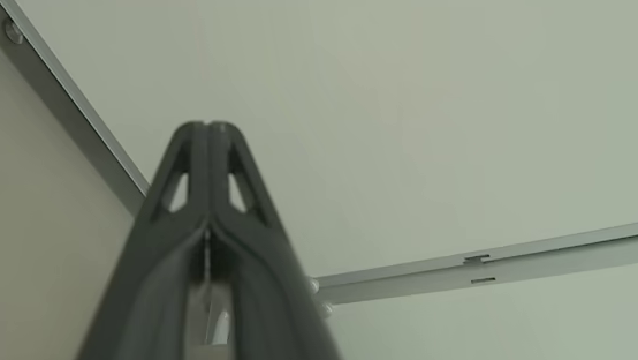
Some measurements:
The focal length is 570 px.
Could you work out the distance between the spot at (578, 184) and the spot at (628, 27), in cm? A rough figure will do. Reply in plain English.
The distance from the spot at (578, 184) to the spot at (628, 27) is 24 cm.
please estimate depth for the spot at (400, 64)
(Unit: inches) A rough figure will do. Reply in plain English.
From the viewpoint of this photo, the spot at (400, 64) is 26 in away.
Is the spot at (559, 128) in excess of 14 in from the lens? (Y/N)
Y
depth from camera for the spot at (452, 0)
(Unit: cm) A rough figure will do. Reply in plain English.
Relative to the camera, the spot at (452, 0) sits at a depth of 61 cm.
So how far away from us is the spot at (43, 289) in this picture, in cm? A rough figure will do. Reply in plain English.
The camera is separated from the spot at (43, 289) by 66 cm.
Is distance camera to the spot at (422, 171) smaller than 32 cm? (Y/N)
N
